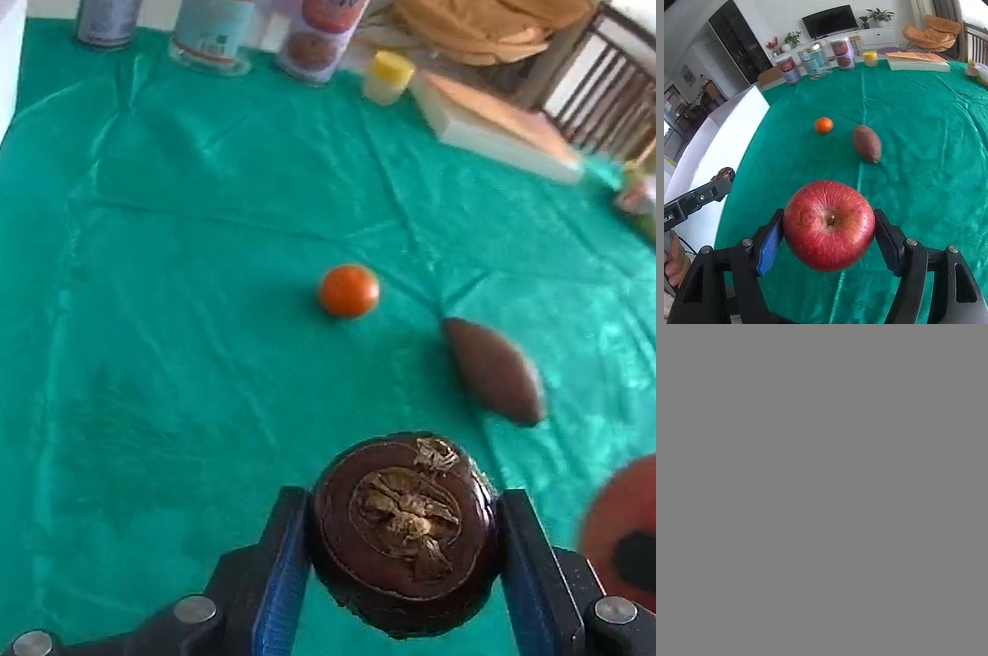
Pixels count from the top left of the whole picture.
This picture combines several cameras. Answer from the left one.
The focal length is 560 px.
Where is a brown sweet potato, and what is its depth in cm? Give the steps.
Pixel: (494, 371)
Endpoints: (446, 319), (542, 421)
Span in the image = √((542 − 446)² + (421 − 319)²) = 140 px
Real span ≈ 8.7 cm
Distance from the camera = focal length × real span / span in the image = 560 × 8.7 / 140 = 34.8 cm
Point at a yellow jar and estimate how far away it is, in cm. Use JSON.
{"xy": [387, 75], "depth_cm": 54.7}
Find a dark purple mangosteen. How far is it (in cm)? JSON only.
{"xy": [404, 540], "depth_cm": 10.2}
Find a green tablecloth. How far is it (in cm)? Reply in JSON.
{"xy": [191, 323], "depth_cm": 28.3}
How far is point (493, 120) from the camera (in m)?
0.605
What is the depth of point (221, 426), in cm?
25.6
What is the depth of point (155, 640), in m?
0.066
